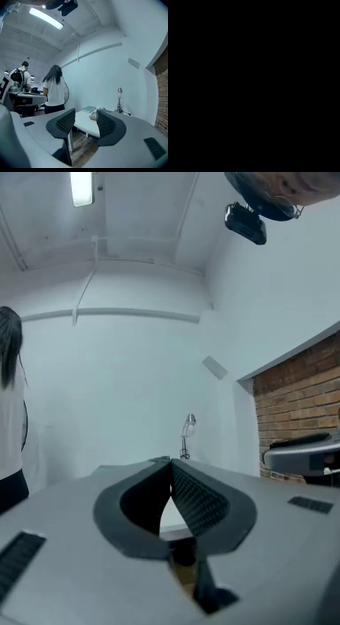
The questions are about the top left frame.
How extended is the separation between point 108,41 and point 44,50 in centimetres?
332.4

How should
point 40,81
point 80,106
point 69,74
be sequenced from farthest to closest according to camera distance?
point 40,81 → point 69,74 → point 80,106

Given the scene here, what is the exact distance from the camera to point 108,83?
84.5cm

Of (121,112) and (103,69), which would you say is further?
(103,69)

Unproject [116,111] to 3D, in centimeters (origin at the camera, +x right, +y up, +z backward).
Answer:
(48.9, -41.0, -60.8)

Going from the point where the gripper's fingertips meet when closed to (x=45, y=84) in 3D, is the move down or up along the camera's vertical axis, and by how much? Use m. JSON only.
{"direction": "up", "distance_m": 0.052}

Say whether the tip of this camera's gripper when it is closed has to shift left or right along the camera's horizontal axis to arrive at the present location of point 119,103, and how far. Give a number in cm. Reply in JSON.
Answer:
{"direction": "right", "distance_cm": 52.7}

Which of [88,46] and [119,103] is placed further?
[88,46]

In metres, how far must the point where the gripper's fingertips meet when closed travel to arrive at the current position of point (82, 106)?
1.09

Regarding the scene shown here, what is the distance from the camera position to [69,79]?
154.3 centimetres

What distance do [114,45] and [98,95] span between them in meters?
1.18

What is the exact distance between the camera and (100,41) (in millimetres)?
1024

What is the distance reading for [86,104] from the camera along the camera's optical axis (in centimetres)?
104.1

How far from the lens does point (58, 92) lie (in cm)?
73.1

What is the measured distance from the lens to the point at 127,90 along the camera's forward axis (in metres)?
0.64

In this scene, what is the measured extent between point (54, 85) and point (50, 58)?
3.53 m

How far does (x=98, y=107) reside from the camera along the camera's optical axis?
2.867 feet

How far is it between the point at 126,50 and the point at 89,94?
1.23m

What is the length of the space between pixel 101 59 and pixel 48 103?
4.286 feet

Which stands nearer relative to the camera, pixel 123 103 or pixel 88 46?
pixel 123 103

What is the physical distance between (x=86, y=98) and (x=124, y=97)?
28.71 inches

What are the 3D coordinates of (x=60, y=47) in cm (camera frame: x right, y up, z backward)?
(-122.1, 189.6, -209.0)

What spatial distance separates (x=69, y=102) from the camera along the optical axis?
136.7 cm

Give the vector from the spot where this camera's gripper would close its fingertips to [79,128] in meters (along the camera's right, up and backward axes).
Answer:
(-0.040, -0.369, -0.275)

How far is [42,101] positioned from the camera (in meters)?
0.14

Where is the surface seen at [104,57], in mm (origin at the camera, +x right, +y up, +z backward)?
(442, 579, -976)

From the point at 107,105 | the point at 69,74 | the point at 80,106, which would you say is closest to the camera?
the point at 107,105
